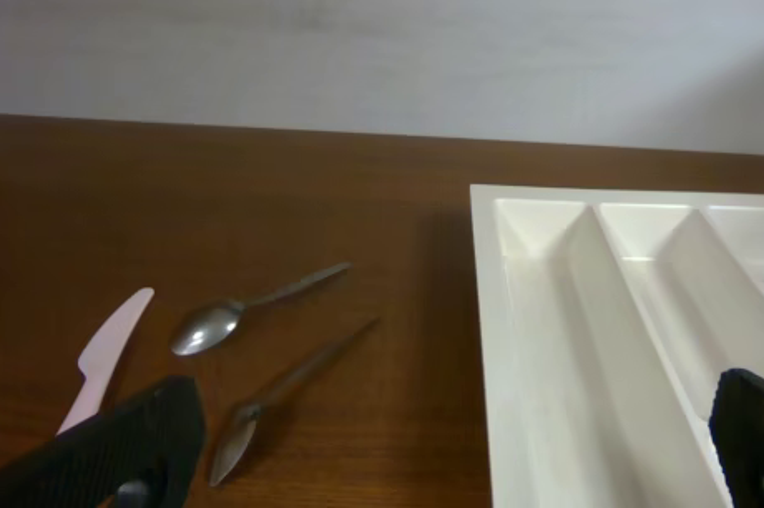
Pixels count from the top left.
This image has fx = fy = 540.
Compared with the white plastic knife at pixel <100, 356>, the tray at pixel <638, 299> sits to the right in the photo.
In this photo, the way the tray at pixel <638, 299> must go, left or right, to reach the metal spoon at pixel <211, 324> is left.
